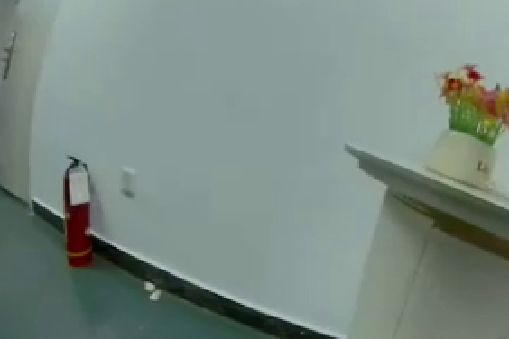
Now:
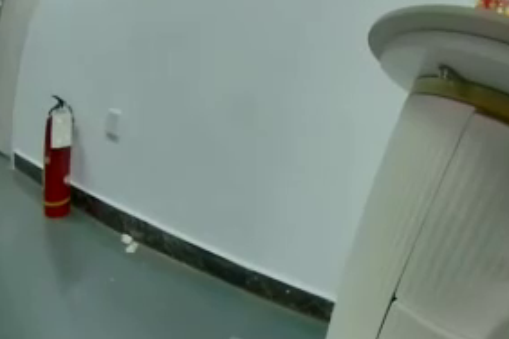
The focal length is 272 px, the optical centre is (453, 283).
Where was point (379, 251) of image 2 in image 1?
[372, 326]
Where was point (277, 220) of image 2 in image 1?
[287, 270]
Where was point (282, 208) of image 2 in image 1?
[292, 259]
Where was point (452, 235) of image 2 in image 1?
[425, 321]
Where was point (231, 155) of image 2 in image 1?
[242, 213]
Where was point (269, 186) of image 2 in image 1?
[279, 240]
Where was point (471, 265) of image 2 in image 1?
out of view
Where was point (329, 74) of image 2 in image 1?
[324, 137]
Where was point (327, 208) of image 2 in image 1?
[332, 258]
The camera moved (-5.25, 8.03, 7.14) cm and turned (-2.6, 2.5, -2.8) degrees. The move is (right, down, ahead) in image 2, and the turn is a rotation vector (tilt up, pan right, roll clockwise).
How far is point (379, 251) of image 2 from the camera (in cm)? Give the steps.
Match in image 1: (372, 326)
Lens distortion: small
Without the rotation = (372, 326) rotated by (2.6, -2.5, 2.8) degrees = (358, 310)
Parallax in y = 310 - 251 = 59 px
Pixels from centre = 310 - 283 = 27 px
Depth = (focal length * move down - pixels from centre * move ahead) / parallax = (272 * 8.03 - 27 * 7.14) / 59 = (2184.16 - 192.78) / 59 = 1991.38 / 59 = 33.8 cm
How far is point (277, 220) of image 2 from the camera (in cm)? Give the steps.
Match in image 1: (287, 270)
Lens distortion: too large to triangulate
Estimated depth ~ 72.7 cm
